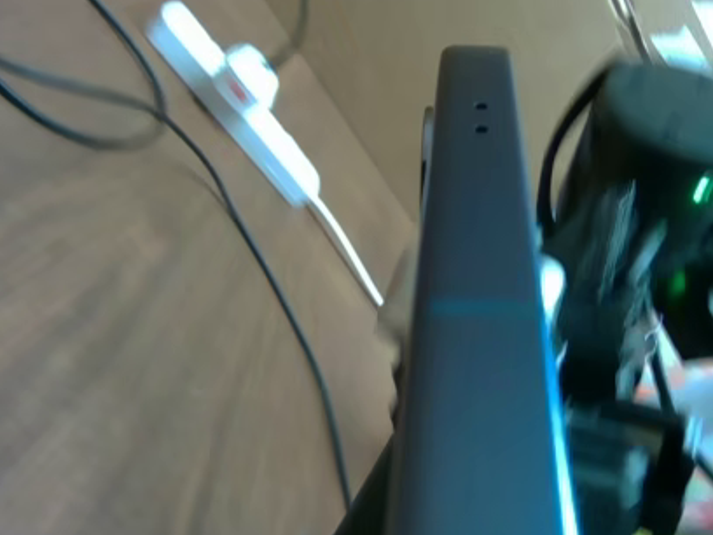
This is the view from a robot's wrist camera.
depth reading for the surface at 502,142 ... 3.7 in
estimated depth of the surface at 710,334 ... 8.8 in
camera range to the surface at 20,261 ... 12.0 in
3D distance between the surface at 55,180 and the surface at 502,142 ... 12.5 in
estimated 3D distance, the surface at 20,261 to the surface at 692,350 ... 12.7 in
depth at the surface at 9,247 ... 11.9 in
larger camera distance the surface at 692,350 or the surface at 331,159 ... The surface at 331,159
